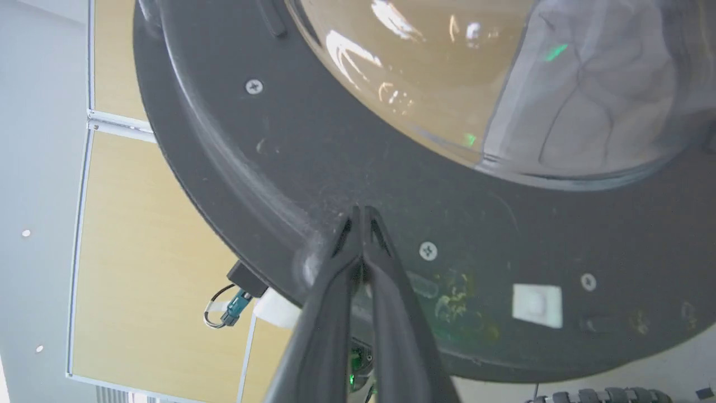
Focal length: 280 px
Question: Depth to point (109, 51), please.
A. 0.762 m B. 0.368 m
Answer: A

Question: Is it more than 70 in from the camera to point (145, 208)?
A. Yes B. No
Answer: B

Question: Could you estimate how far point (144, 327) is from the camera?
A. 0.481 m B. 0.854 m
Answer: B

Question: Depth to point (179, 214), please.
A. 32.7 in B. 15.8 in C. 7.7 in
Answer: A

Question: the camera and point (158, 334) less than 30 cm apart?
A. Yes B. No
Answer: B

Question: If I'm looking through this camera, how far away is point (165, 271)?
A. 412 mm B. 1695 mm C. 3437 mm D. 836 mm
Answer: D

